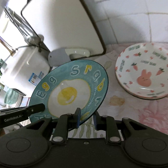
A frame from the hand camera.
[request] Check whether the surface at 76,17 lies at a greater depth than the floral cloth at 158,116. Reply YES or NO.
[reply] YES
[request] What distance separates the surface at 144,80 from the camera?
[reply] I'd estimate 222 mm.
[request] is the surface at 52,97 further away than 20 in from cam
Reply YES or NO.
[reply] NO
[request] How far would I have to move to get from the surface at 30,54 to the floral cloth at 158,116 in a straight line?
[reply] I'd say 531 mm.
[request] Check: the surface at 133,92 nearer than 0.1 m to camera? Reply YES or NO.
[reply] NO
